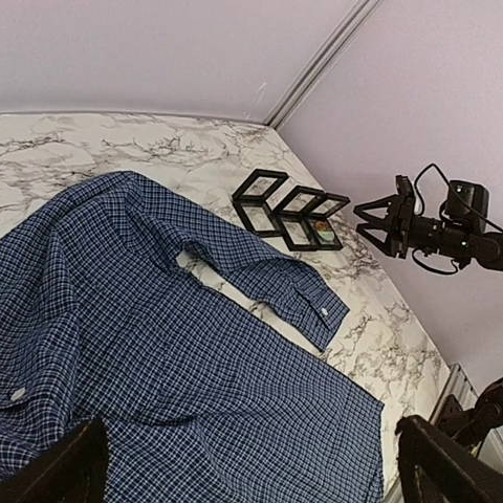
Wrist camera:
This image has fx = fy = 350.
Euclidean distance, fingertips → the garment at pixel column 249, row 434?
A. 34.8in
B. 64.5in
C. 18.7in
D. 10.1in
D. 10.1in

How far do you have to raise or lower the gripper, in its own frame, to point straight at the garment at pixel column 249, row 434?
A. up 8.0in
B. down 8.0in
B. down 8.0in

